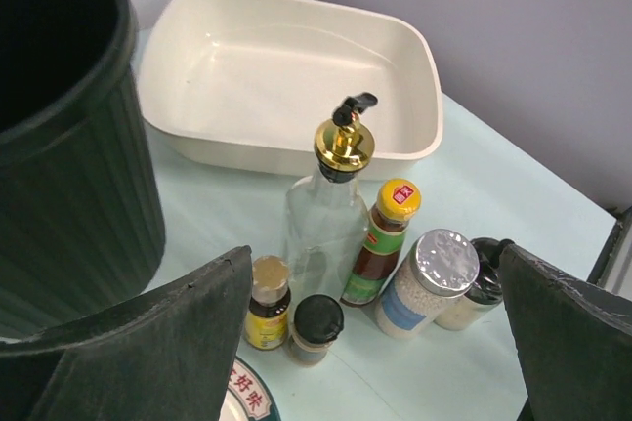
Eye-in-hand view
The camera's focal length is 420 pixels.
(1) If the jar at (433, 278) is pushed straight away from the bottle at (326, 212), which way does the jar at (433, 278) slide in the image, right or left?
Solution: right
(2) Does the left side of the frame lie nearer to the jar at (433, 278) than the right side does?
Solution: no
